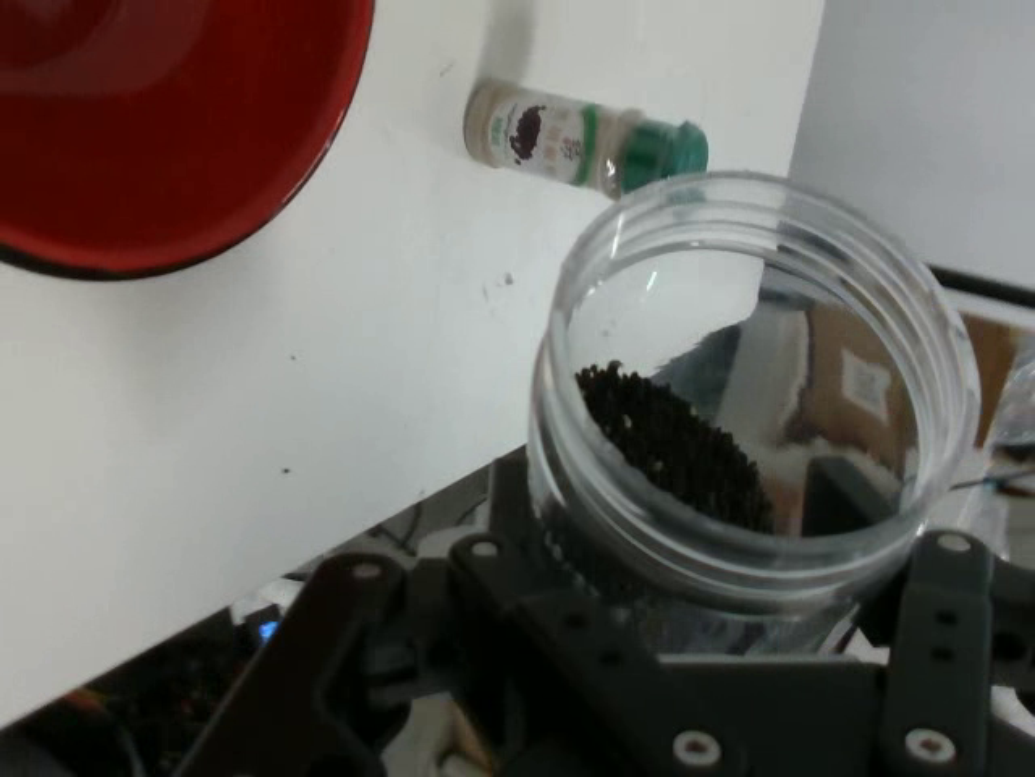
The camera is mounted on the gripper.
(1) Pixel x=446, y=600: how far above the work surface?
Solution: About 0.198 m
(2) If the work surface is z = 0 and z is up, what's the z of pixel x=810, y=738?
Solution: About 0.252 m
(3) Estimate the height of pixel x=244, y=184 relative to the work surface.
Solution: About 0.055 m
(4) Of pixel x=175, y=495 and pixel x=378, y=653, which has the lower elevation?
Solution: Pixel x=175, y=495
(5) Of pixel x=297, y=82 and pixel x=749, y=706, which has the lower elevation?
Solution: Pixel x=297, y=82
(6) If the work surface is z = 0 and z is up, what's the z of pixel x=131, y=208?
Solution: About 0.047 m
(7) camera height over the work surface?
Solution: About 0.267 m
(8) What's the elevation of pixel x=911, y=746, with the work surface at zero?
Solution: About 0.262 m
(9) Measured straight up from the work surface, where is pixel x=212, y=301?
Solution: About 0.000 m
